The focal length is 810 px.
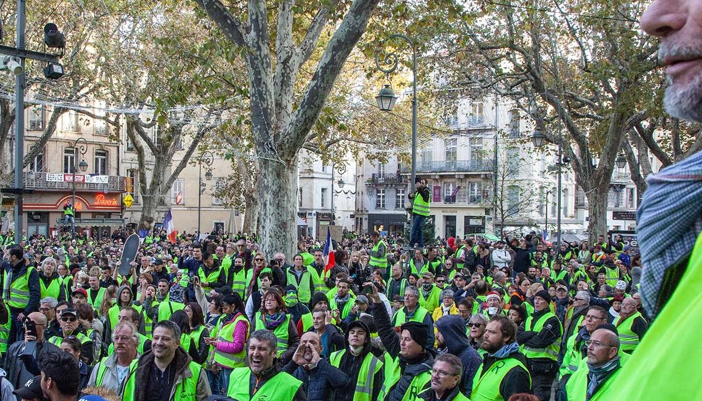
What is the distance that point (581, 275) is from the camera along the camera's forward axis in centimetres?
1763

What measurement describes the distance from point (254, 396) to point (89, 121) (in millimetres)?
42951

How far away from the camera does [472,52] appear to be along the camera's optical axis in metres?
25.3

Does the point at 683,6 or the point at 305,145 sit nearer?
the point at 683,6

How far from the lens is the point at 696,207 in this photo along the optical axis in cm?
101

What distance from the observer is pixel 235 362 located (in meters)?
8.72

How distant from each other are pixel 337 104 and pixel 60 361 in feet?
96.0

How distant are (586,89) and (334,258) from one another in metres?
13.3

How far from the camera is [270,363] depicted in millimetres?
6462

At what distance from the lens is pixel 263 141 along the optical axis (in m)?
15.1

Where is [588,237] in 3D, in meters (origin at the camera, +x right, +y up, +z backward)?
(8.16, -1.29, -28.85)

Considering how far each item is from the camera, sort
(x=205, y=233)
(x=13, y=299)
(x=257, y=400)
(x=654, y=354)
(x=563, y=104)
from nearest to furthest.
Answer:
(x=654, y=354) → (x=257, y=400) → (x=13, y=299) → (x=563, y=104) → (x=205, y=233)

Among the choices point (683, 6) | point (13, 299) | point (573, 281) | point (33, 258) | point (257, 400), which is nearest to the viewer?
point (683, 6)

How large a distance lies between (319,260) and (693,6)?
1863 centimetres

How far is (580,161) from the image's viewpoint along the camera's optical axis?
28.8m

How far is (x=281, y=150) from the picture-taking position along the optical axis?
14974 millimetres

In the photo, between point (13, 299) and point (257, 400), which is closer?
point (257, 400)

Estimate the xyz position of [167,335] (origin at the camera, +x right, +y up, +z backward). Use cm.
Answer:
(-141, -104, -612)

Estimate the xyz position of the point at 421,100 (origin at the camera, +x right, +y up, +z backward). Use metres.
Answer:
(2.39, 3.40, -28.14)

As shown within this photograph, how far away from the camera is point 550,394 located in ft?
33.1

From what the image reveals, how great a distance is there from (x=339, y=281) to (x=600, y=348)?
610 cm

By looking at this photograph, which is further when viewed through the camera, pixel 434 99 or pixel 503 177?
pixel 503 177

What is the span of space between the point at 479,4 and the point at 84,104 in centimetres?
2150
